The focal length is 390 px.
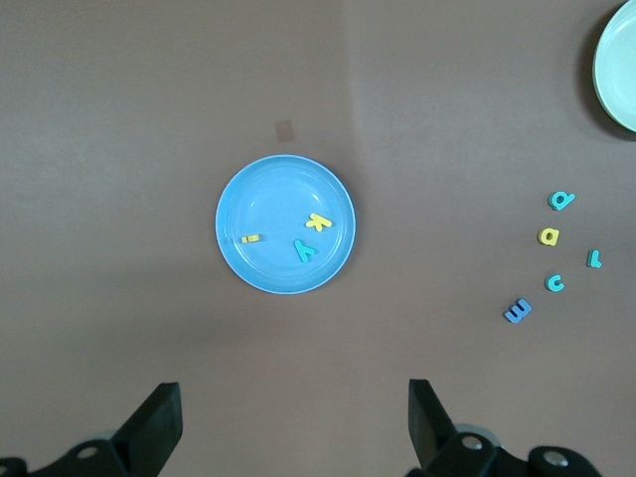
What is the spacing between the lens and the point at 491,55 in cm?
53.9

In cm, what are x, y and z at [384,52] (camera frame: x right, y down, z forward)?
(8.8, -26.7, 53.7)

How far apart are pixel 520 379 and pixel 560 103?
1.370 ft

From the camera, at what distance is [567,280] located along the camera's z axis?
0.58m

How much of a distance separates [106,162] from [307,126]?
29.5cm

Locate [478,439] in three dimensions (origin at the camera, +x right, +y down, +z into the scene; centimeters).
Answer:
(4.3, 5.4, 10.4)

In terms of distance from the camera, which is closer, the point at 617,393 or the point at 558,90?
the point at 558,90

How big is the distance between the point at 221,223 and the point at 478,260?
0.38m

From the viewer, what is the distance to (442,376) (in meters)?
0.60

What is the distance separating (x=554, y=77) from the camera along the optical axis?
543mm

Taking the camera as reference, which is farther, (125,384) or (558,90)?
(125,384)

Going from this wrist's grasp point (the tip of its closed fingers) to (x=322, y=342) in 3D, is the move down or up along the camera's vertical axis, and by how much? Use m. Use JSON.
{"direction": "down", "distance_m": 0.090}

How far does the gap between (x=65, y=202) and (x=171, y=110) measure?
0.680ft

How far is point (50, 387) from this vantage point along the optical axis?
1.950 ft

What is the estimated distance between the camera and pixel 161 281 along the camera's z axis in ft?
1.89

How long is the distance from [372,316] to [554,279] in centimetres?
28.0

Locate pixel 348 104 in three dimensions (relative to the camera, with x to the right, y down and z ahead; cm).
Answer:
(3.9, -19.6, 54.6)

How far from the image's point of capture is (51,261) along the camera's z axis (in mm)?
570

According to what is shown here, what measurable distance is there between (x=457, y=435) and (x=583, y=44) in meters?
0.64

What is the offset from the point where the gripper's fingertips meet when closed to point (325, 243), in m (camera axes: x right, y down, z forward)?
(0.017, -0.061, 0.400)

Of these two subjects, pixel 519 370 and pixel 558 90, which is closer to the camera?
pixel 558 90

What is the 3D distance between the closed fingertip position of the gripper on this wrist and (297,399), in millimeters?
474

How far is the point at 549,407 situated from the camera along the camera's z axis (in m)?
0.60

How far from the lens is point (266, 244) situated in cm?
56.5

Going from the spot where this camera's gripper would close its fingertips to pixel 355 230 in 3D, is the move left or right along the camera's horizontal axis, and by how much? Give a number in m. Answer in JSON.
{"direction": "right", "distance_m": 0.060}
